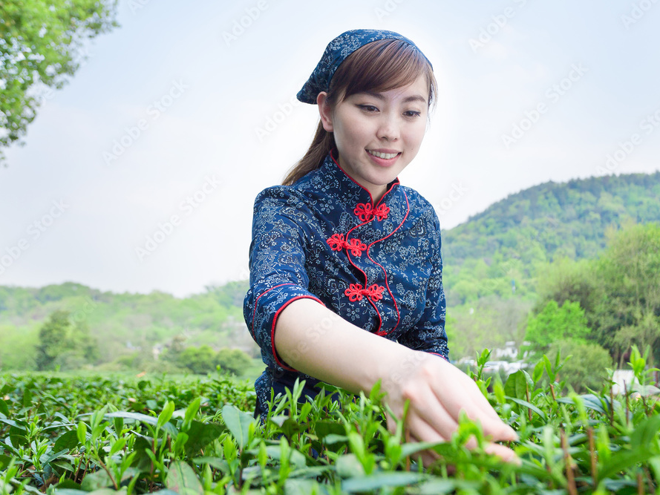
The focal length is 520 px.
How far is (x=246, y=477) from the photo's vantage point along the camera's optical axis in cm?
36

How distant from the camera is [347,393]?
0.56 metres

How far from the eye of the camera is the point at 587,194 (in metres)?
10.7

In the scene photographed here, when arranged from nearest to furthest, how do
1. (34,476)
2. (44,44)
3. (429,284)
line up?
(34,476), (429,284), (44,44)

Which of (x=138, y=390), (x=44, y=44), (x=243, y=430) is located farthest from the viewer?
(x=44, y=44)

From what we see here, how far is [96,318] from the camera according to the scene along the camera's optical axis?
11312 millimetres

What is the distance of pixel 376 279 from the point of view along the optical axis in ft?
3.57

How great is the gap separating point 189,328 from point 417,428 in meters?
11.4

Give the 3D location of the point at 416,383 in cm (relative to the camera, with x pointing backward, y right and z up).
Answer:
(-42, 7, -11)

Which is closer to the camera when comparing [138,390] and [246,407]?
[246,407]

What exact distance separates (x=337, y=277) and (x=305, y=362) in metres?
0.53

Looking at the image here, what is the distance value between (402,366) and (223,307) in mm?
11365

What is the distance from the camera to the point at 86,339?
10.7 metres

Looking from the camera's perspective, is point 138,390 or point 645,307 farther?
point 645,307

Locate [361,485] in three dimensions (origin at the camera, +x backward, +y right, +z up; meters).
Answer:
(-0.26, 0.02, -0.12)

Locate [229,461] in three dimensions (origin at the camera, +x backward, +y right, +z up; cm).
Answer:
(-40, -8, -16)

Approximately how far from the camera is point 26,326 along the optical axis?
11700 millimetres

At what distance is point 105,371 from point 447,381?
10074 millimetres

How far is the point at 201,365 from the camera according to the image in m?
9.98

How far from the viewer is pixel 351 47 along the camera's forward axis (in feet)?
3.45

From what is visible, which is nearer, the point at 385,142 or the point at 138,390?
the point at 385,142

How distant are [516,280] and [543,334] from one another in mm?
1110

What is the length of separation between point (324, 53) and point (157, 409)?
3.19 feet
